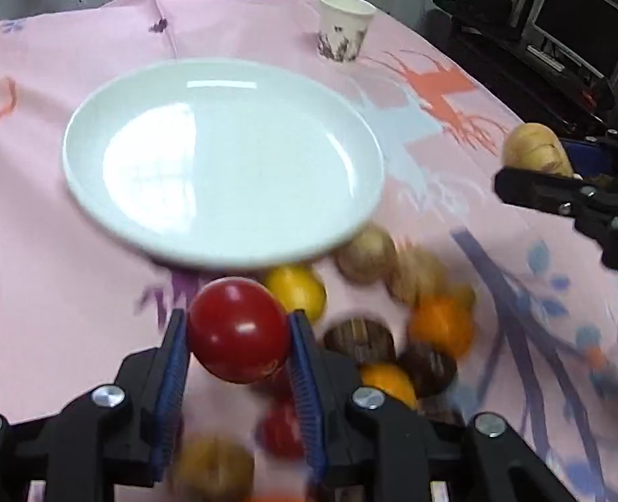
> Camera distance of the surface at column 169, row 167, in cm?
30.4 centimetres
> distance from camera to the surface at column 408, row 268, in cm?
26.8 centimetres
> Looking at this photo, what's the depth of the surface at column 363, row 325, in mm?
242 millimetres
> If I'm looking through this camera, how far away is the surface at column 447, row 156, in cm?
40.3 centimetres
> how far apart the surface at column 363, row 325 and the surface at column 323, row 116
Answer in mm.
219 millimetres
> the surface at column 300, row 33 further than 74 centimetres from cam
no
